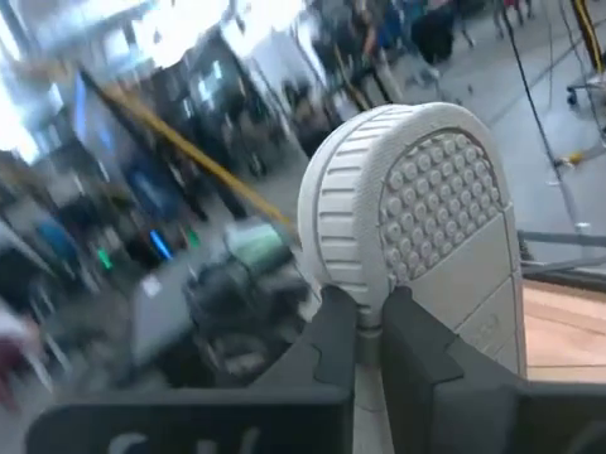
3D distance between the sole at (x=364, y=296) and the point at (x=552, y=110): 3.779 metres.
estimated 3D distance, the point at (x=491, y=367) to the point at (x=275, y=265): 0.918 metres.
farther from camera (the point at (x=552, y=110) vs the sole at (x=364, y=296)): The point at (x=552, y=110).
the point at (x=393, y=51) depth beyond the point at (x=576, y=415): 4.825 metres.
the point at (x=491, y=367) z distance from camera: 0.062 metres.
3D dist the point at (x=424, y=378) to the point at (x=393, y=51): 5.358 metres.
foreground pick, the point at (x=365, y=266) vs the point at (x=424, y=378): The point at (x=424, y=378).
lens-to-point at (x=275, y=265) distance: 0.973 metres.
